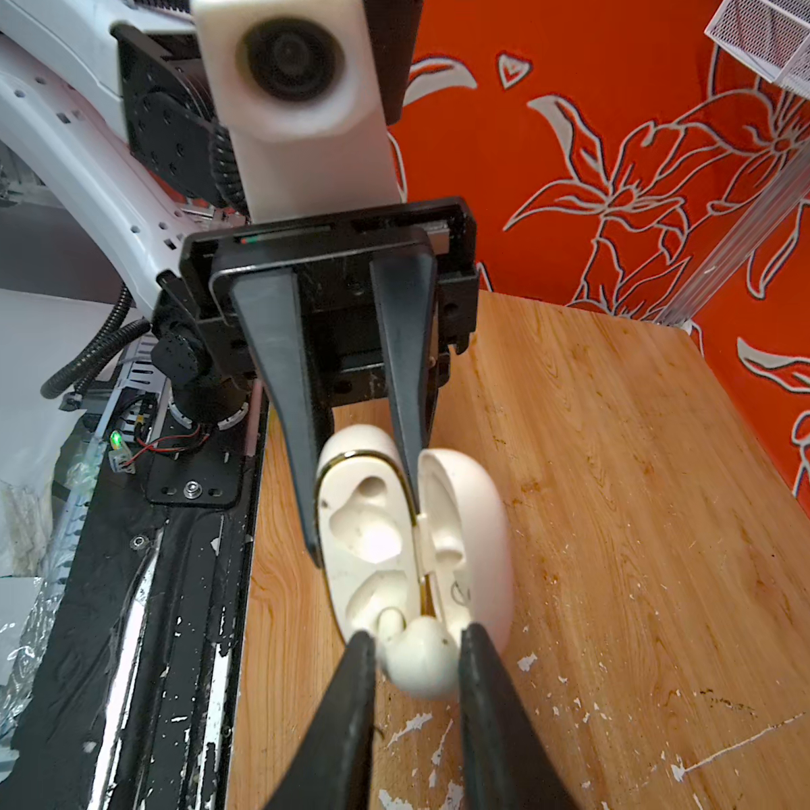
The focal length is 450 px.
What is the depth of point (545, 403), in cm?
59.1
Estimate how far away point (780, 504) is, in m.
0.616
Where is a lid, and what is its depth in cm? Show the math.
Position in the image: (416, 572)
Edge pixels: (324, 569), (508, 548)
Size in the image = sqrt((508 - 324)^2 + (569 - 548)^2) = 185 px
Real size ≈ 4.3 cm
Distance = focal length * real size / size in the image = 450 * 4.3 / 185 = 10.5 cm
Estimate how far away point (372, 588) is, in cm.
10.9
